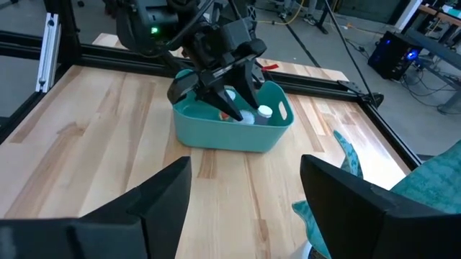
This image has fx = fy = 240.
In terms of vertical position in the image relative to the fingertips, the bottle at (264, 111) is further up.
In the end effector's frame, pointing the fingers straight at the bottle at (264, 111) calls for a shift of 5.2 centimetres to the right and 6.5 centimetres down.
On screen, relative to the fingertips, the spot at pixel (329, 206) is lower.
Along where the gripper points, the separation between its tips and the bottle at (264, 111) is 30.9 centimetres.
